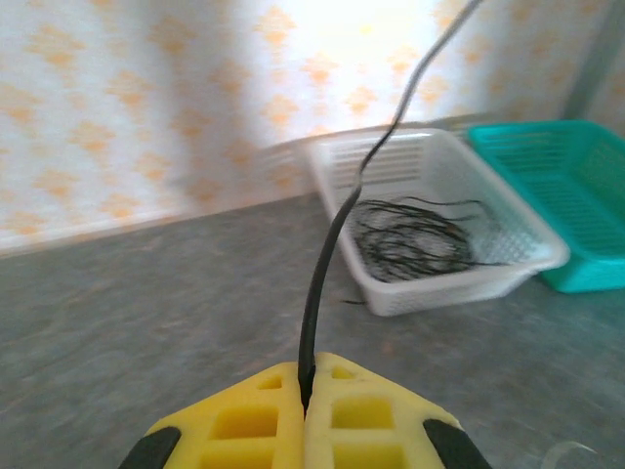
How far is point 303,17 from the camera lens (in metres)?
0.546

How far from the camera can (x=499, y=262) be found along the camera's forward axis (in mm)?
544

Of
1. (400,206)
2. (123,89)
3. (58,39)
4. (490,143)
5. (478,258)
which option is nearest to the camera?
(58,39)

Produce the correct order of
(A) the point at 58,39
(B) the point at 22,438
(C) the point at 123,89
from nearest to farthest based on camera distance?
(B) the point at 22,438, (A) the point at 58,39, (C) the point at 123,89

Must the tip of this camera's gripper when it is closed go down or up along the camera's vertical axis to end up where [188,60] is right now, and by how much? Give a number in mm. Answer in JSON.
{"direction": "up", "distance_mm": 281}

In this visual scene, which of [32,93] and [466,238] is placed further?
[466,238]

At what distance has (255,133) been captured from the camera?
0.637m

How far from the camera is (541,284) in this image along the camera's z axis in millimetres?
554

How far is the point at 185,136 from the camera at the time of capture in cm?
60.3

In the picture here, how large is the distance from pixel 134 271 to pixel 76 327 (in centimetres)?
11.0

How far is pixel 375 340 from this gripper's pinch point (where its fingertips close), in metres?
0.415

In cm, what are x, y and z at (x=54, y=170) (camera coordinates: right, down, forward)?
(-38.1, -9.8, 57.2)

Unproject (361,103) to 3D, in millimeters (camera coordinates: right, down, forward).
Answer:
(94, -229, 664)

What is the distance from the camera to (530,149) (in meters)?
0.729

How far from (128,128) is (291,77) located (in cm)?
25.8

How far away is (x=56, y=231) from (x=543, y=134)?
0.882 metres

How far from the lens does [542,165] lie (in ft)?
2.465

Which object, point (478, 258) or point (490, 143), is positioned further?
point (490, 143)

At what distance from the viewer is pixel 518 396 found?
0.433 metres

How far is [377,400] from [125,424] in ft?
1.435

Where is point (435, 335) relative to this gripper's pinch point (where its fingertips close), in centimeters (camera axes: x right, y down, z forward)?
(16.3, 9.4, 39.9)

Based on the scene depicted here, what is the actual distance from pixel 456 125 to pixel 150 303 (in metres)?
0.643

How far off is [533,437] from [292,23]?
0.595m

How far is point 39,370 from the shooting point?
0.459 meters

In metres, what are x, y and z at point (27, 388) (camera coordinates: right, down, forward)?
(-0.325, 0.178, 0.442)

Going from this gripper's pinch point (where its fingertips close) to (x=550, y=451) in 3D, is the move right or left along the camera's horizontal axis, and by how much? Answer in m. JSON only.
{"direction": "right", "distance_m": 0.247}

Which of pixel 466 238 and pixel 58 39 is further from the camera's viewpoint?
pixel 466 238
